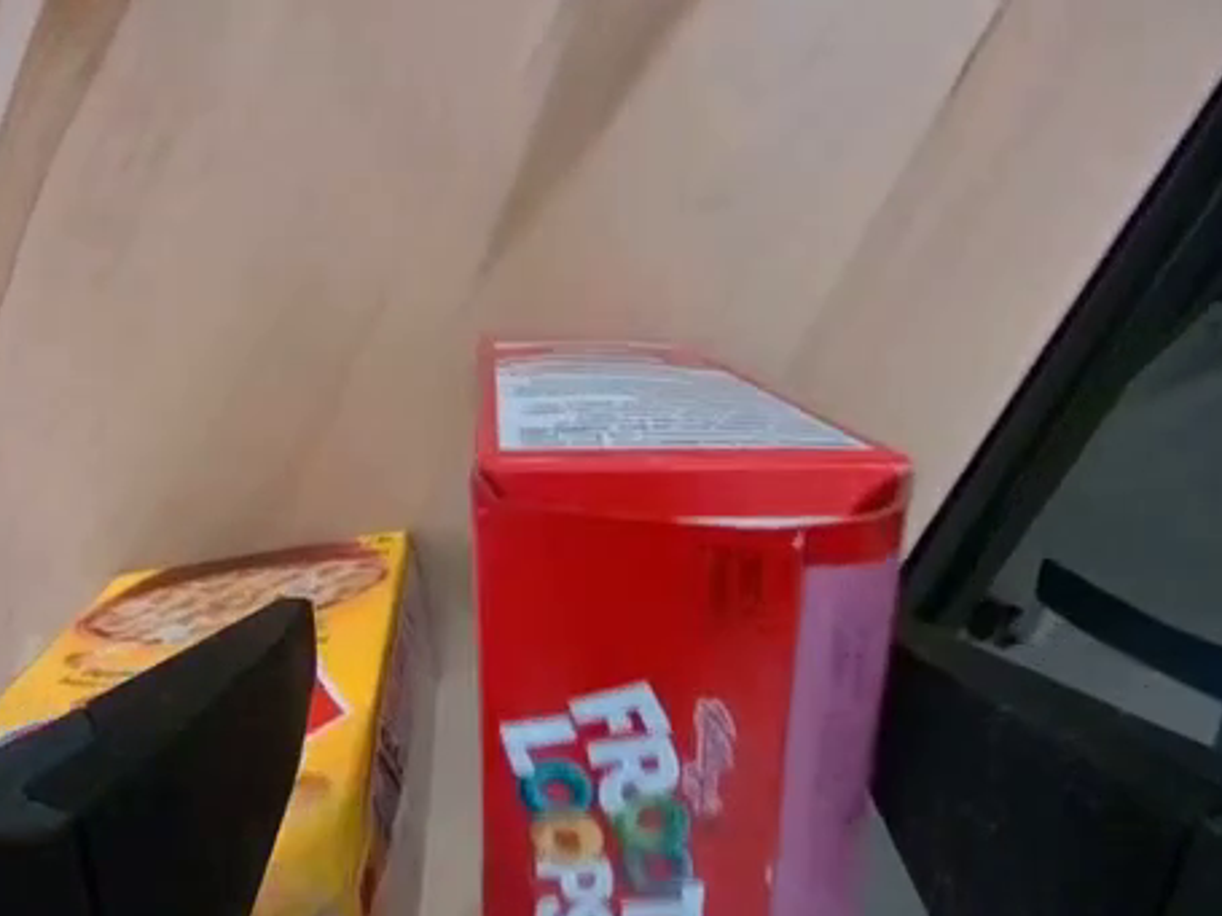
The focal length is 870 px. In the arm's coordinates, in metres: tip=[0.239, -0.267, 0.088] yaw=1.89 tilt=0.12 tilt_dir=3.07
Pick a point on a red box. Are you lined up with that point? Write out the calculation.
Red box: at (694, 514)
Where the gripper would land: (586, 642)
Error right in the picture: about 0.007 m
Error up in the picture: about 0.023 m
Picture right, in the arm's axes = (cos(yaw), sin(yaw)) = (cos(1.89), sin(1.89)) = (-0.314, 0.949)
Picture up, in the arm's axes = (-sin(yaw), cos(yaw)) = (-0.949, -0.314)
Move = error right * picture right + error up * picture up = 0.007 * (-0.314, 0.949) + 0.023 * (-0.949, -0.314) = (-0.024, -0.001) m
Target = tip + move = (0.239, -0.267) + (-0.024, -0.001) = (0.215, -0.268) m
Length of the move = sqrt((-0.024)^2 + (-0.001)^2) = 0.024 m
Lined up (within 0.02 m)? 0.024 >= 0.02, so no
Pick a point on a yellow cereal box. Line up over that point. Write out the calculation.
Yellow cereal box: at (162, 608)
Where the gripper would land: (586, 642)
Error right in the picture: about -0.080 m
Error up in the picture: about -0.023 m (measured parallel to the ground, though from here the point appears above the landing spot)
Picture right, in the arm's axes = (cos(yaw), sin(yaw)) = (cos(1.89), sin(1.89)) = (-0.314, 0.949)
Picture up, in the arm's axes = (-sin(yaw), cos(yaw)) = (-0.949, -0.314)
Move = error right * picture right + error up * picture up = -0.080 * (-0.314, 0.949) + (-0.023) * (-0.949, -0.314) = (0.047, -0.069) m
Target = tip + move = (0.239, -0.267) + (0.047, -0.069) = (0.286, -0.336) m
Length of the move = sqrt(0.047^2 + (-0.069)^2) = 0.083 m
Lined up to begin with (within 0.02 m)? 0.083 >= 0.02, so no
